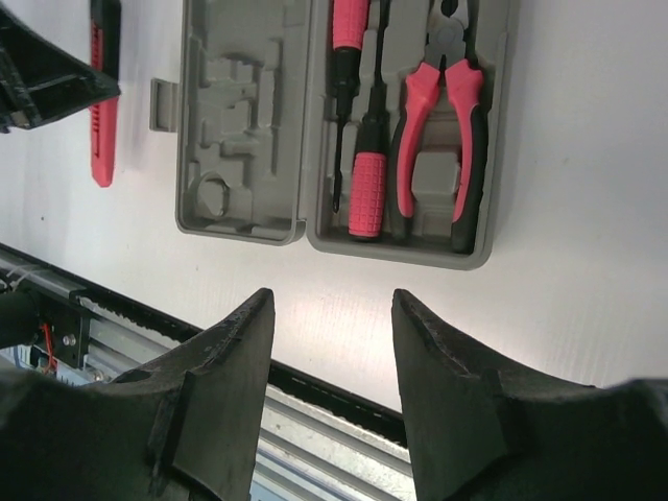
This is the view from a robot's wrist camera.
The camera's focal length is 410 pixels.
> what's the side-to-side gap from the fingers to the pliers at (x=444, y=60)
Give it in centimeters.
6.5cm to the right
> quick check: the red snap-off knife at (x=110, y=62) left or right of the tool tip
left
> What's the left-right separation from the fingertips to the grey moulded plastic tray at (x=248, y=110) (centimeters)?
6.3cm to the left
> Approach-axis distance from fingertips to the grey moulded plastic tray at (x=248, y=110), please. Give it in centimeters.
roughly 19.4cm
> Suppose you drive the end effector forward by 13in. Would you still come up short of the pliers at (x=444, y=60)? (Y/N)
N
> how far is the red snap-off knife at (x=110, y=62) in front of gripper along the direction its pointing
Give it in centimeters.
roughly 25.4cm
